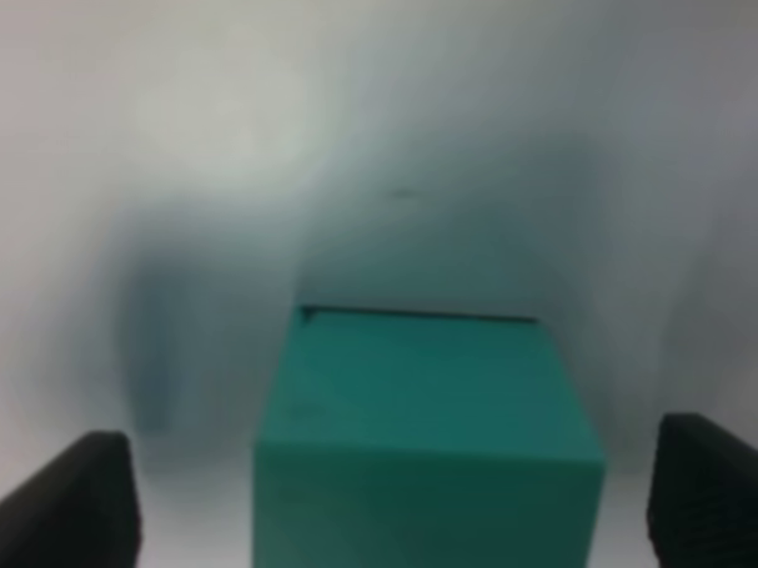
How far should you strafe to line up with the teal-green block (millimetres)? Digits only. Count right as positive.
4
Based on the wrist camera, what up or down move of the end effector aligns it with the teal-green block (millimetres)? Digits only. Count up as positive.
18
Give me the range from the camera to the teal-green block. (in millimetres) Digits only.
95
